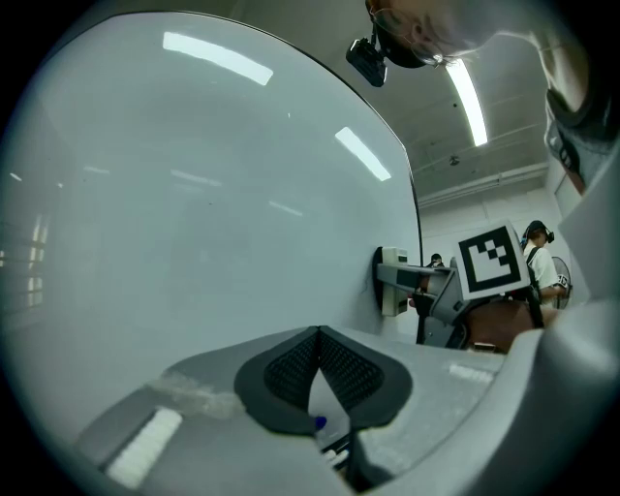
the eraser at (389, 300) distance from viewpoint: 20.8cm
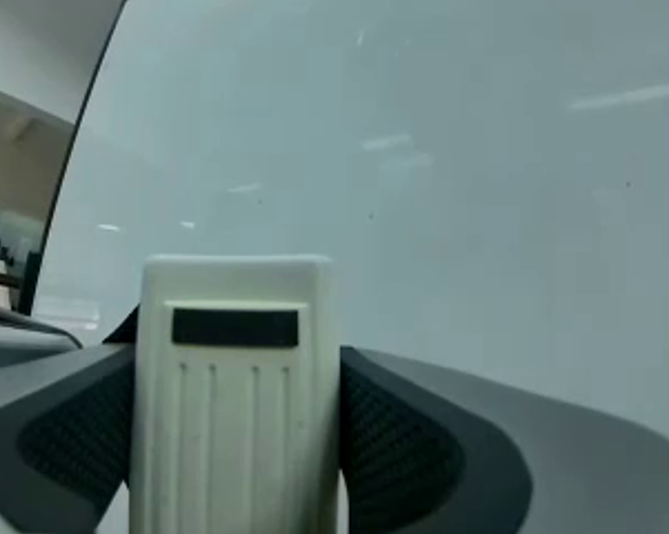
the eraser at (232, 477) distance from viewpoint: 7.7cm
